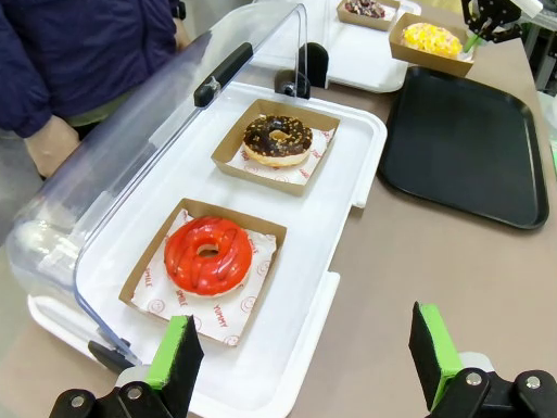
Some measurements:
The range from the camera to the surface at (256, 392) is 339 millimetres.
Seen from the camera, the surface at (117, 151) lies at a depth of 277 millimetres.
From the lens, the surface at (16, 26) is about 453 millimetres away.
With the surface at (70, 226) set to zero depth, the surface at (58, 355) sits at 121 millimetres.
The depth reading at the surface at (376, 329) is 383 millimetres.
